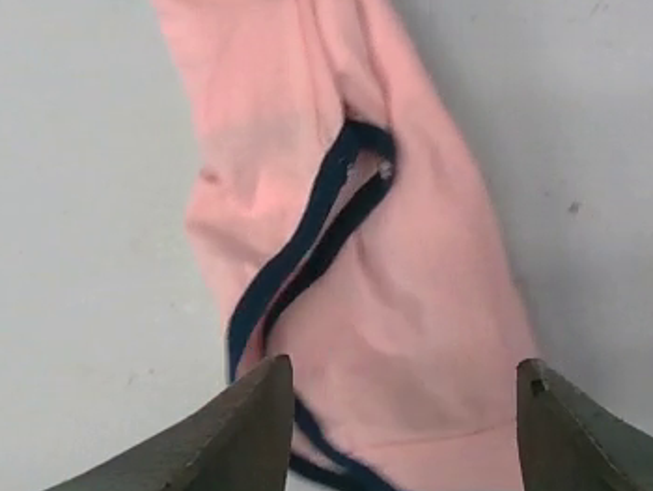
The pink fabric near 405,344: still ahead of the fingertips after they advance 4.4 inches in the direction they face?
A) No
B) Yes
A
